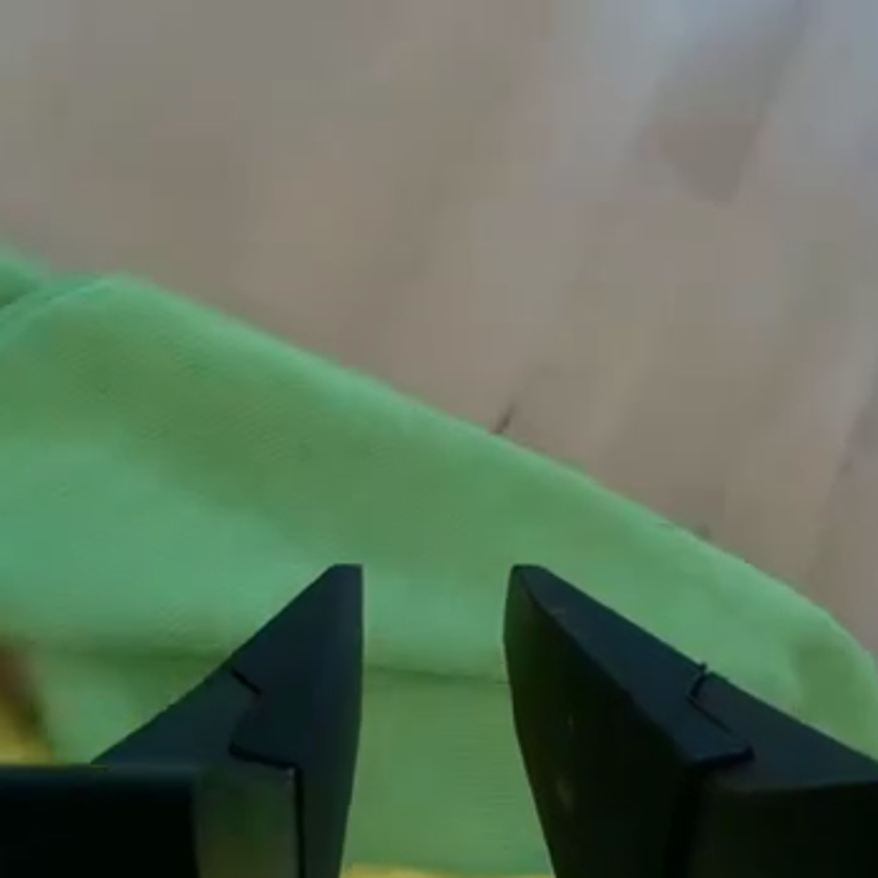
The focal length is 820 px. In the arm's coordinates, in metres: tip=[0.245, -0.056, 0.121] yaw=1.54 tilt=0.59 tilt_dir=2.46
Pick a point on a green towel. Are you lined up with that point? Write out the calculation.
Green towel: at (177, 504)
Going straight down, the gripper lands at: (246, 580)
Gap right in the picture ≈ -0.018 m
Gap up in the picture ≈ 0.018 m
Picture right, in the arm's axes = (cos(yaw), sin(yaw)) = (cos(1.54), sin(1.54)) = (0.031, 1.000)
Picture up, in the arm's axes = (-sin(yaw), cos(yaw)) = (-1.000, 0.031)
Move = gap right · picture right + gap up · picture up = -0.018 · (0.031, 1.000) + 0.018 · (-1.000, 0.031) = (-0.019, -0.017) m
New position = tip + move = (0.245, -0.056) + (-0.019, -0.017) = (0.226, -0.073) m
Distance to move = √((-0.019)² + (-0.017)²) = 0.025 m
Lined up (within 0.02 m)? 0.025 ≥ 0.02, so no
